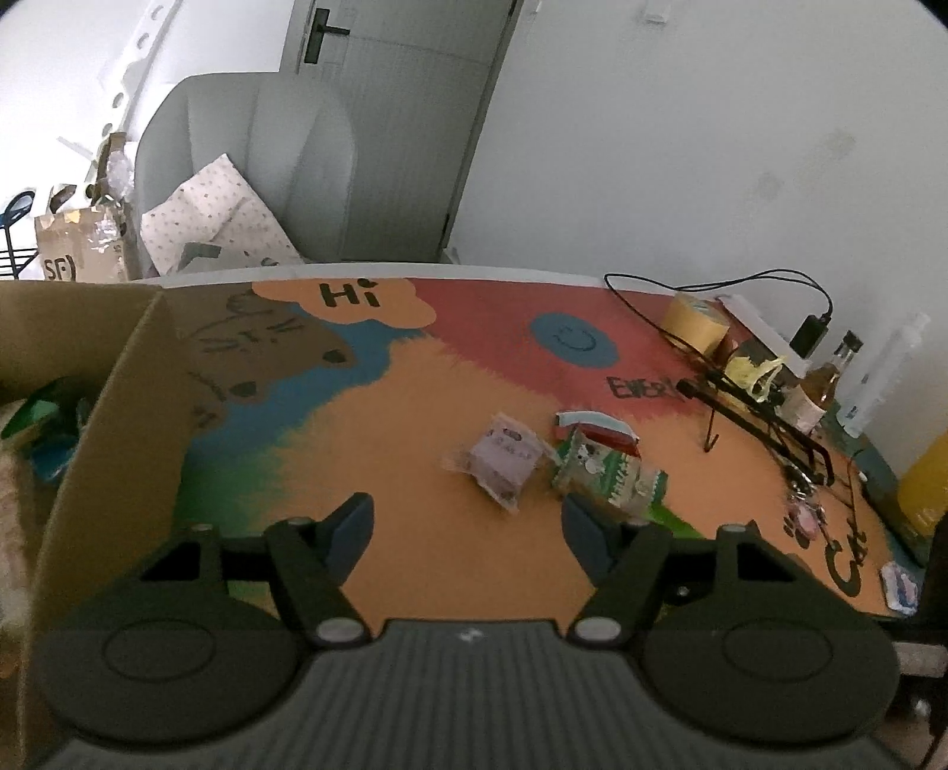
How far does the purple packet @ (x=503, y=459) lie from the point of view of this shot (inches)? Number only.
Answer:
10.0
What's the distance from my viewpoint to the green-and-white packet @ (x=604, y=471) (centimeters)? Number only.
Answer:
27.1
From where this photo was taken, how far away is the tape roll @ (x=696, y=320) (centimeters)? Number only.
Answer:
46.8
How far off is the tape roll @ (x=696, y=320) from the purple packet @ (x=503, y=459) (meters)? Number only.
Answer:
0.352
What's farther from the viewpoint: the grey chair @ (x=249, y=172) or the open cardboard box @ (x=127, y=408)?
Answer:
grey chair
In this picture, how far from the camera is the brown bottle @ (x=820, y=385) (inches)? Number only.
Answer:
15.6
